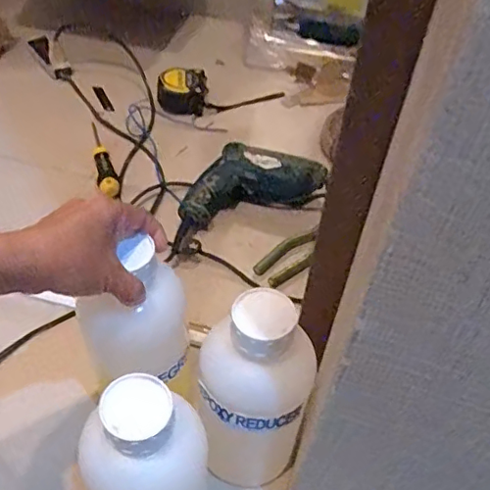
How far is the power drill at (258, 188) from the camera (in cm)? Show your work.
Opposite edges: (175, 233), (328, 173)
Physical size: about 24.2 cm
Apparent size = sqrt((328 - 175)^2 + (233 - 173)^2) = 164 px
Focal length: about 560 px
Depth = focal length * physical size / apparent size = 560 * 24.2 / 164 = 82.6 cm
